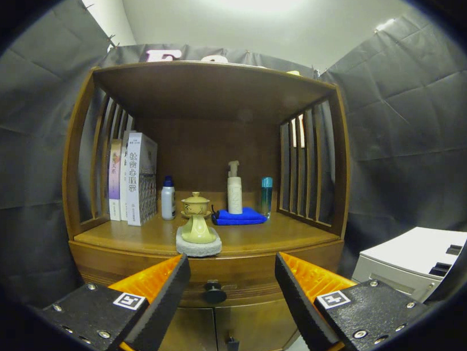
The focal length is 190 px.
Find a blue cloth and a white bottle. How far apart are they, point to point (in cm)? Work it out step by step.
Blue cloth: pixel (224, 218), depth ≈ 46.4 cm
White bottle: pixel (234, 181), depth ≈ 54.6 cm
Offset in the image plane ≈ 11.0 cm
Depth offset = 54.6 − 46.4 = 8.2 cm
Straight-line distance = √(offset in the image plane² + depth offset²) = √(11.0² + 8.2²) = 13.7 cm
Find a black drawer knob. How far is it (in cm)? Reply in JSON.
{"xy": [214, 294], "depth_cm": 23.8}
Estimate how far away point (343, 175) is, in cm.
31.5
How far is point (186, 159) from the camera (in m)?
0.60
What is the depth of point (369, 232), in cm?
81.1
